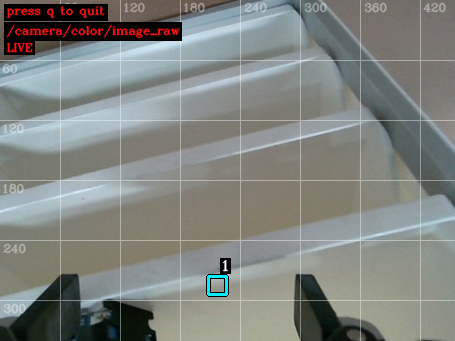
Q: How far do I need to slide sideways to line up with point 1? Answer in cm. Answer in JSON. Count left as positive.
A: {"left_cm": -1.3}
